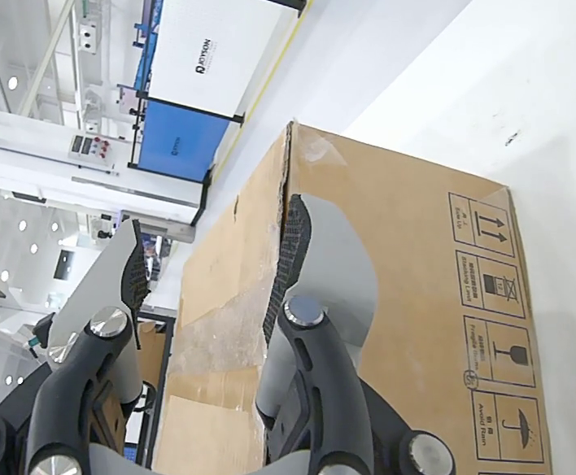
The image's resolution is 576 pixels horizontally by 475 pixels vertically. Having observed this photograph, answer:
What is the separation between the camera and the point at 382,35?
1760mm

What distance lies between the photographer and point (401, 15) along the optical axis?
5.422ft

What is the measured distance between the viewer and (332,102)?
7.008 ft

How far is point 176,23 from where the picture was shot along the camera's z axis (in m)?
3.011

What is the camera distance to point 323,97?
2268mm

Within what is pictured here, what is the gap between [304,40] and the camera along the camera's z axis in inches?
107.09

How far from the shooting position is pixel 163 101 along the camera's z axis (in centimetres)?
375.8

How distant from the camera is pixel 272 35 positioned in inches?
124.19
